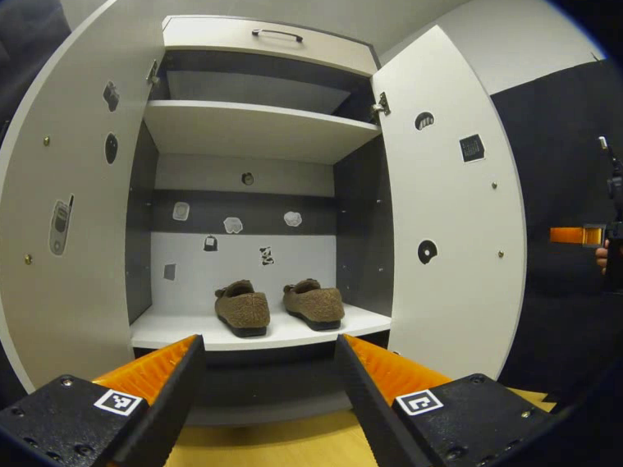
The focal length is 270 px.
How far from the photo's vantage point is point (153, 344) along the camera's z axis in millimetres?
316

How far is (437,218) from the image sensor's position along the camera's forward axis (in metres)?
0.376

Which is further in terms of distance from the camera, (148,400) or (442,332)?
(442,332)

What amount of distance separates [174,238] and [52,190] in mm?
473

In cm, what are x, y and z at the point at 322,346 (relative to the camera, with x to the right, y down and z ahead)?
(4.6, 38.9, 73.2)

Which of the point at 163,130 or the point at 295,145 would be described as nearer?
the point at 163,130

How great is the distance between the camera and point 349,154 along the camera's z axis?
2.116ft

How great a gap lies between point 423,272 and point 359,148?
368 mm

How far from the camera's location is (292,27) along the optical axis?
44.2 cm

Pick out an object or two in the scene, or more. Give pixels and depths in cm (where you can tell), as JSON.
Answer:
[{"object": "shoe cabinet", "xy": [255, 129], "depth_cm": 48.8}, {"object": "yellow table", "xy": [272, 465]}]

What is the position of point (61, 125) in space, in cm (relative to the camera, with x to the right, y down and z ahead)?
(-18.6, -9.4, 11.4)

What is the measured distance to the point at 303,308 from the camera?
0.456 metres

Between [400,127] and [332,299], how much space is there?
0.376 metres

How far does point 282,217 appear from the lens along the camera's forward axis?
67.2 cm

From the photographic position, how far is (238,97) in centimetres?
57.4

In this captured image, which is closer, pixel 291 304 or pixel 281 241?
pixel 291 304

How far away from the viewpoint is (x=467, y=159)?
31.2cm

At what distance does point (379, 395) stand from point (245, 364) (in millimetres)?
621
